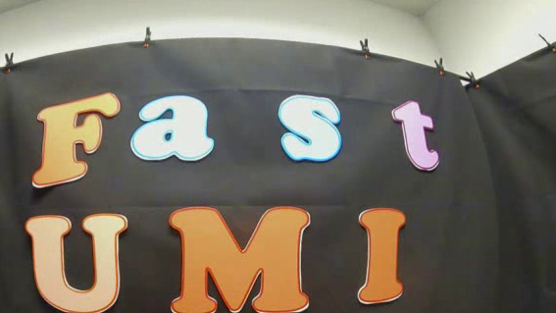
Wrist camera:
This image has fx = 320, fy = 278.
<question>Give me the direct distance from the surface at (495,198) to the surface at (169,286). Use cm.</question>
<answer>They're about 117.9 cm apart.</answer>
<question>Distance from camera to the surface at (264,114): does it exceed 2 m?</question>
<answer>No.</answer>
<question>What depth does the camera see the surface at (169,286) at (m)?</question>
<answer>The surface at (169,286) sits about 0.709 m away.</answer>
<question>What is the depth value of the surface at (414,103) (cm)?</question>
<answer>It's about 110.9 cm away.</answer>
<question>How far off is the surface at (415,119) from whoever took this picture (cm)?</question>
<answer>It's roughly 107.7 cm from the lens.</answer>
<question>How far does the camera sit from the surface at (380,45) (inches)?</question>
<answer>I'd estimate 52.0 in.</answer>
